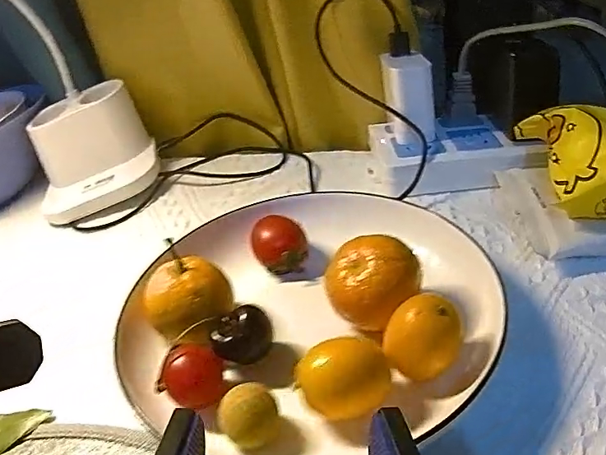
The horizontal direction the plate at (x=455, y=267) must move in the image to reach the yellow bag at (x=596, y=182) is right.
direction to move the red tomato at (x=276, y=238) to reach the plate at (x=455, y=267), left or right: right
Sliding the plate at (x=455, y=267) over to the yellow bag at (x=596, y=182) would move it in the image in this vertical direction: up.
